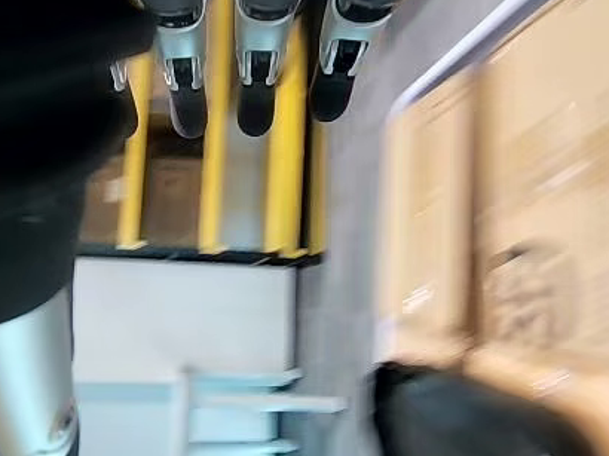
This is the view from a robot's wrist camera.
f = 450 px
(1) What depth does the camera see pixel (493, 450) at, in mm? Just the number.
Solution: 356
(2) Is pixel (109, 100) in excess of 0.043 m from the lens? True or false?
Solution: True.
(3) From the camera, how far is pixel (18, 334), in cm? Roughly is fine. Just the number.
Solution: 7
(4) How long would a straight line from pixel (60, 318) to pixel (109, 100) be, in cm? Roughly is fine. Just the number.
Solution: 5
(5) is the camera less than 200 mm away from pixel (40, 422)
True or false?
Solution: True.
